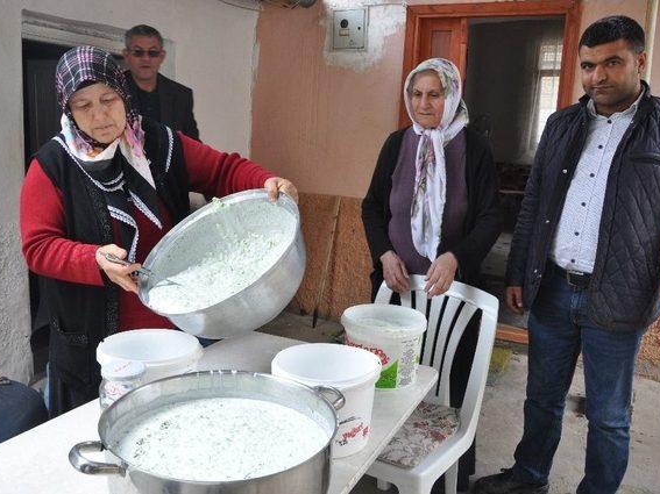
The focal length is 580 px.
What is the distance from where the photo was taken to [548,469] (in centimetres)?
233

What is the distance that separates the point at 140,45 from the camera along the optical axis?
123 inches

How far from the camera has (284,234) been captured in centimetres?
141

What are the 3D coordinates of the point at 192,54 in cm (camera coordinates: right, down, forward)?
(-84, -119, 357)

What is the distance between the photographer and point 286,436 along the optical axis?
3.12ft

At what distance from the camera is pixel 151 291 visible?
1354 millimetres

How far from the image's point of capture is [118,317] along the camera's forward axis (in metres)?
1.63

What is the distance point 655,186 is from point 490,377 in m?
1.92

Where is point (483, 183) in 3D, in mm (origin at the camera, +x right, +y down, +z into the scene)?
(571, -238, 2186)

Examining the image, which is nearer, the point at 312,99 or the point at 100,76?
the point at 100,76

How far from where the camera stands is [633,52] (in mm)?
1856

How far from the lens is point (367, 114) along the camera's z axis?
4.08m

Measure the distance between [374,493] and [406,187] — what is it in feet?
4.00

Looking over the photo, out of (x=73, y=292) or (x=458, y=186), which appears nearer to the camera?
(x=73, y=292)

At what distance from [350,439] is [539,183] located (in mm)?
1428

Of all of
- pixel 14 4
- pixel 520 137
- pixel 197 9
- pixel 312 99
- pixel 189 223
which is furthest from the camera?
pixel 520 137

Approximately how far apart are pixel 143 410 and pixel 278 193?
67cm

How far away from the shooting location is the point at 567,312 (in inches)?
82.5

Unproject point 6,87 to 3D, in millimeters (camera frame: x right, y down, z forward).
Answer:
(-1391, -685, 2483)

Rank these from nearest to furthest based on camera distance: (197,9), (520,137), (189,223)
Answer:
1. (189,223)
2. (197,9)
3. (520,137)

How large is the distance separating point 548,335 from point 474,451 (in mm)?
597

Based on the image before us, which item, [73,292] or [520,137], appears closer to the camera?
[73,292]

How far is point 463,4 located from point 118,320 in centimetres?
304
